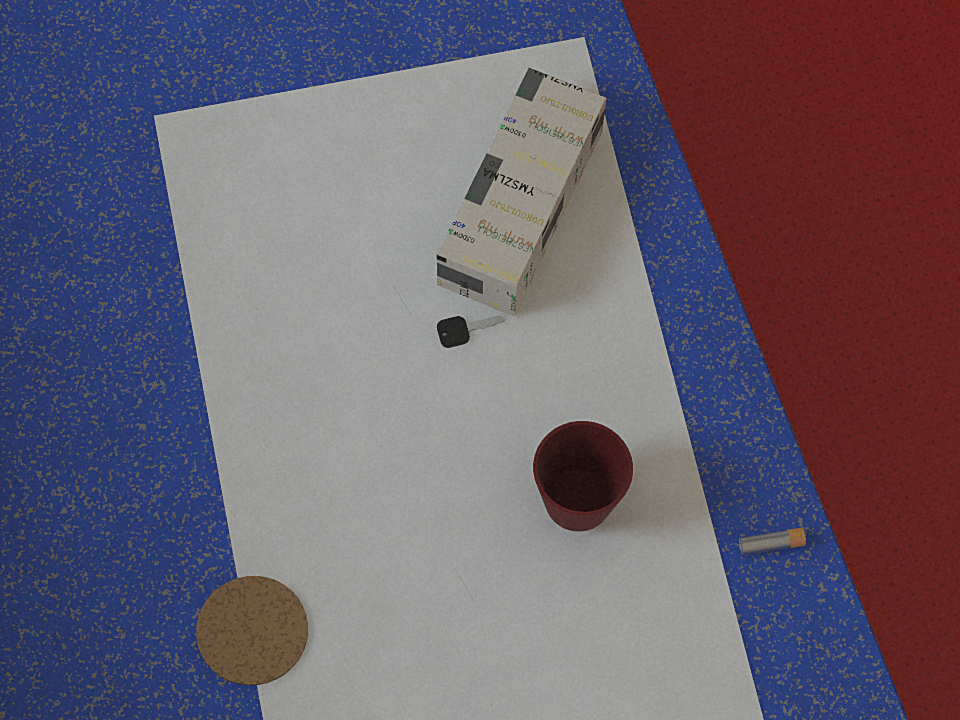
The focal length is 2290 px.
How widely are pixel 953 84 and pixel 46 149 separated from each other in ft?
4.142

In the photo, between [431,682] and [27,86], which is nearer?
[431,682]

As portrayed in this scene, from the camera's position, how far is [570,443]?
1.761 meters

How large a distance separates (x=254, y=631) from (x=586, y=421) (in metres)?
0.300

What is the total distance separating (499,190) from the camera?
182.5 cm

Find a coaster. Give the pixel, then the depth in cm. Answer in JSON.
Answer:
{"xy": [252, 630], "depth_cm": 174.9}

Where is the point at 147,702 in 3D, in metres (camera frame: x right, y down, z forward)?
(-0.251, 0.259, 1.733)

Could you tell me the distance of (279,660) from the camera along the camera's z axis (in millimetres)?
1741

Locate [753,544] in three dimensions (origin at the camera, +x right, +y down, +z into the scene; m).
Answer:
(0.211, 0.142, 1.770)

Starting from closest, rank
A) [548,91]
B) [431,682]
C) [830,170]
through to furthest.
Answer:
[431,682] < [548,91] < [830,170]

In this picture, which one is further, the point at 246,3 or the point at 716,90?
the point at 716,90

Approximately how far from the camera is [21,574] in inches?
69.67

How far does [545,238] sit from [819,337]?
0.854 m

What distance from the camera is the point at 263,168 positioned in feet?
6.230

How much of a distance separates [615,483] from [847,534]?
831 millimetres

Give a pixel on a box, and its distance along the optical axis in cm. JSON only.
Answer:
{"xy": [520, 192], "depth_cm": 182.5}

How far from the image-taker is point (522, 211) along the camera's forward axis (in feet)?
5.966

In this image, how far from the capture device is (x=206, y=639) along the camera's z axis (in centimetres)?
174.6

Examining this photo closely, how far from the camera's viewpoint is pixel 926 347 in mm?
2621
